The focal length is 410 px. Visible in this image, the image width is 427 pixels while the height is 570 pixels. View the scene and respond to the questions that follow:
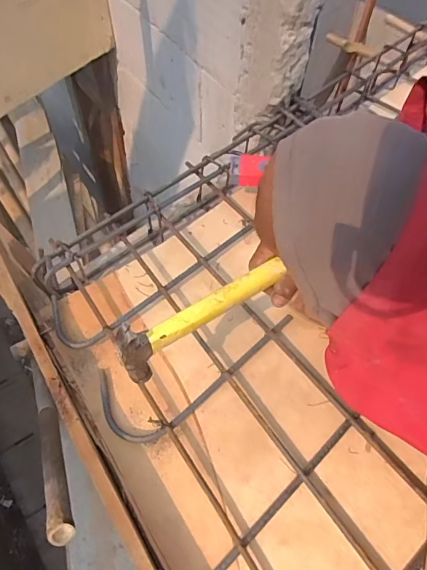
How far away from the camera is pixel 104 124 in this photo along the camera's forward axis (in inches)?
81.90

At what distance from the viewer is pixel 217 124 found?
112.1 cm

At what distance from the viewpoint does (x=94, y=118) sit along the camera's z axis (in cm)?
206.1

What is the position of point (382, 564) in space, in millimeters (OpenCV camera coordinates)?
(204, 339, 482)

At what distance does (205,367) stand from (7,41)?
118.6cm

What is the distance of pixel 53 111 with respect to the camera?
2.475 metres

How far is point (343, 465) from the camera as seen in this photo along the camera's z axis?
0.552 meters

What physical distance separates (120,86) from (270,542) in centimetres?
150.6

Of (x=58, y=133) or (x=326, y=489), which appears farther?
(x=58, y=133)

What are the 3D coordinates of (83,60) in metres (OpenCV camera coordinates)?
(-0.419, -0.698, 1.383)

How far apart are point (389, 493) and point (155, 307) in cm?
42.4

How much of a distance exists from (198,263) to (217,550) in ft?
1.416

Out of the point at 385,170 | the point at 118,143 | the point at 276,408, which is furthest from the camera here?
the point at 118,143

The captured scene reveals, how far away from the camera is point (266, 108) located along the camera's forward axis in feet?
3.060

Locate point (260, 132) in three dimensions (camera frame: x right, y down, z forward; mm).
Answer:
(89, -299, 900)

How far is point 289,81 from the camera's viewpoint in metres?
0.888

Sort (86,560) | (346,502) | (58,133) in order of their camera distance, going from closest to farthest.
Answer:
(346,502) < (86,560) < (58,133)

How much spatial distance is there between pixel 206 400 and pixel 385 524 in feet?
0.908

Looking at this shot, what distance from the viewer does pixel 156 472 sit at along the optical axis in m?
0.533

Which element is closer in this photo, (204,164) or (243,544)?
(243,544)

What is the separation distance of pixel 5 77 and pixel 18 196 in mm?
683

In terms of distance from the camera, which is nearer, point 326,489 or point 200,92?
point 326,489

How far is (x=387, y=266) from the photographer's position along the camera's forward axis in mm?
251
